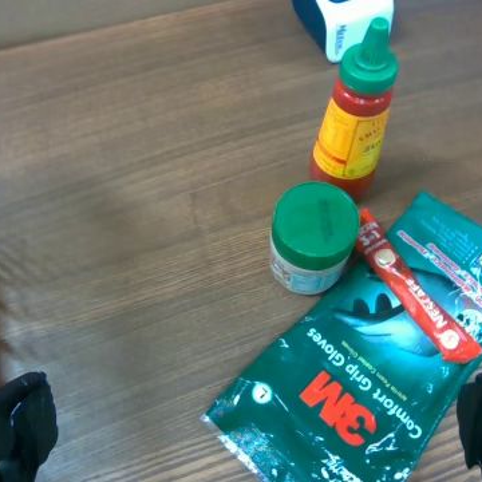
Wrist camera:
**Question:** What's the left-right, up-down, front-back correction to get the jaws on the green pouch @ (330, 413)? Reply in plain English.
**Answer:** The move is 5 cm right, 19 cm down and 17 cm forward.

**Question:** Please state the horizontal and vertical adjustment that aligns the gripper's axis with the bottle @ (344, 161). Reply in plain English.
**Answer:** To center the bottle @ (344, 161) on the tool axis, the gripper moves 7 cm right and 3 cm down.

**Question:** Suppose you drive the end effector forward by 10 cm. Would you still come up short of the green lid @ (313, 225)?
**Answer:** Yes

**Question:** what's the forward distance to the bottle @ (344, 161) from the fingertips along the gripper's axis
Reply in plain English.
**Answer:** The bottle @ (344, 161): 29 cm.

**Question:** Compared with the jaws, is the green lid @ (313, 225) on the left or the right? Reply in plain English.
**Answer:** My answer: right.

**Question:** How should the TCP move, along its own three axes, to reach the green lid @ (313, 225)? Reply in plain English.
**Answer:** In gripper coordinates, the offset from the fingertips to the green lid @ (313, 225) is 4 cm right, 6 cm down and 23 cm forward.

